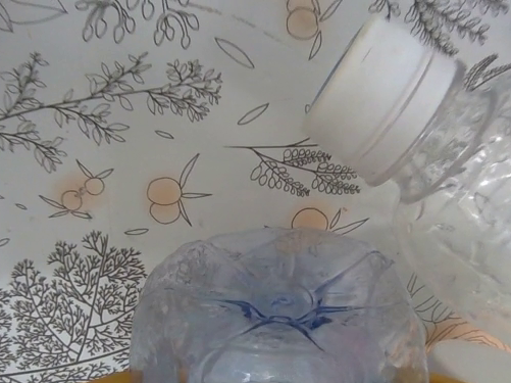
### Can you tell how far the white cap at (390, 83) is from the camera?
8.0 cm

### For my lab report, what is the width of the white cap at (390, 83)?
2.2 cm

